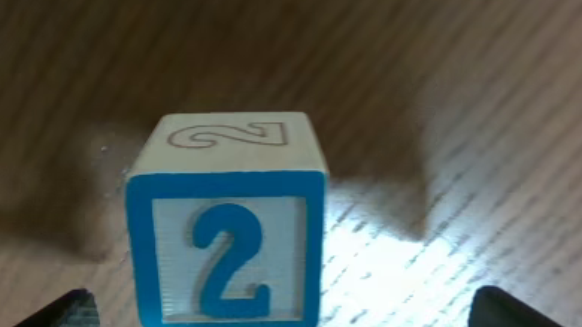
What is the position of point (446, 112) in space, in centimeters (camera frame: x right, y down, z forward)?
(3.2, -1.1, 10.1)

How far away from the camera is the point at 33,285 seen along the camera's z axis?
10.9 centimetres

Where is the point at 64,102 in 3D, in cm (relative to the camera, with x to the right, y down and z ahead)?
(-4.5, -1.2, 9.4)

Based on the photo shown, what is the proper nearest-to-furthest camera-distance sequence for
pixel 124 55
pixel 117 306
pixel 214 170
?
pixel 214 170
pixel 124 55
pixel 117 306

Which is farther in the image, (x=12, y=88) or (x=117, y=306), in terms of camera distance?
(x=117, y=306)

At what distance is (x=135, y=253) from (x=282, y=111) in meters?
0.04

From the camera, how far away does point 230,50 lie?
0.304 ft

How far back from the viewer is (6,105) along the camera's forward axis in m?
0.09

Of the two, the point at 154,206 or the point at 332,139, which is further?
the point at 332,139

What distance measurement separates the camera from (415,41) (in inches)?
3.72

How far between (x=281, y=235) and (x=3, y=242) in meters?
0.07

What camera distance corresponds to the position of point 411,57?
0.314 ft

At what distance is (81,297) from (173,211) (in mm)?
36

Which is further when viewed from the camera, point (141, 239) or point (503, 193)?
point (503, 193)

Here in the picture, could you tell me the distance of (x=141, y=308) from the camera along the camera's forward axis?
0.08m

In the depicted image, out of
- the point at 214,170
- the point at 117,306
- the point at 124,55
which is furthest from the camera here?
the point at 117,306

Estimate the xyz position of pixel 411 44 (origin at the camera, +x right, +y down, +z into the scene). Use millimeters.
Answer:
(23, -23, 95)

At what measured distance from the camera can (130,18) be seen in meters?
0.09

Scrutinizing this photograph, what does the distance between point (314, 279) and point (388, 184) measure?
0.04 m

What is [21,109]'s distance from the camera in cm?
9.4

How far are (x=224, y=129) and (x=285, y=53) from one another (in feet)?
0.07

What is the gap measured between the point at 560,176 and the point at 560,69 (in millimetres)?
24

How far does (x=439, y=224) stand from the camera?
0.360ft
